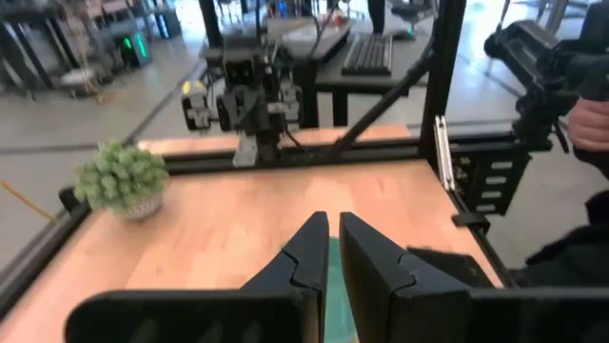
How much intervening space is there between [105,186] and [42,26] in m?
4.641

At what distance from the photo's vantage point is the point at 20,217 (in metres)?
2.004

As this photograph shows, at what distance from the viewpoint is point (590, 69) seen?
1.740 ft

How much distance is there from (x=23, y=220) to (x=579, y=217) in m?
3.396

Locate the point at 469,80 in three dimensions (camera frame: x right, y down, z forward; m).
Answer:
(1.798, -1.036, 3.383)

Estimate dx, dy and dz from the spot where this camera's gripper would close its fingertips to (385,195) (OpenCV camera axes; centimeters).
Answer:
(14.7, 2.4, 50.4)

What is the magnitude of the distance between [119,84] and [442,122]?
15.137ft

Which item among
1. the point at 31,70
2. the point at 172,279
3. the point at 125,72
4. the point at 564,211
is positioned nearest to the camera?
the point at 172,279

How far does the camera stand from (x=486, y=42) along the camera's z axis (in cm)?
83.2

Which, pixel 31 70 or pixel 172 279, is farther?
pixel 31 70

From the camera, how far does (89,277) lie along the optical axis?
49.4 cm

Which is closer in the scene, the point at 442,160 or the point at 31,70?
the point at 442,160

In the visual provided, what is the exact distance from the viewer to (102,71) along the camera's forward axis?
4.167m

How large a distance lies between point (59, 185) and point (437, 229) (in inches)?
106.57

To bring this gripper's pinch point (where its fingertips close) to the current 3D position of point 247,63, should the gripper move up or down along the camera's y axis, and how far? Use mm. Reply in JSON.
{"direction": "up", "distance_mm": 183}

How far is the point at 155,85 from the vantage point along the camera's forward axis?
157.23 inches

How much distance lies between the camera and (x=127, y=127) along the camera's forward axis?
9.902ft

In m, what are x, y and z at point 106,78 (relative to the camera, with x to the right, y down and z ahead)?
(-2.757, -1.311, 4.186)

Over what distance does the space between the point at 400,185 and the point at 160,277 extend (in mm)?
474

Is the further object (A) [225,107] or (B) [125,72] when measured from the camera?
(B) [125,72]

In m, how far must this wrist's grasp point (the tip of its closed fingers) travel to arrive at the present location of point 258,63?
0.413

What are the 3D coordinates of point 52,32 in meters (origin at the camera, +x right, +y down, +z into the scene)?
(-3.149, -1.750, 3.777)

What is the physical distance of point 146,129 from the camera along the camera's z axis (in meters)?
2.965

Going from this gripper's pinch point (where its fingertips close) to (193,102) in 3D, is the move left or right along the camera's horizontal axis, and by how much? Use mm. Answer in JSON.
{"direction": "left", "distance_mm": 183}

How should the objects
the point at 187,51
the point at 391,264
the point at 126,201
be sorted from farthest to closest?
the point at 187,51 → the point at 126,201 → the point at 391,264

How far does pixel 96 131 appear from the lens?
2985 mm

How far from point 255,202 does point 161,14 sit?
5.613 meters
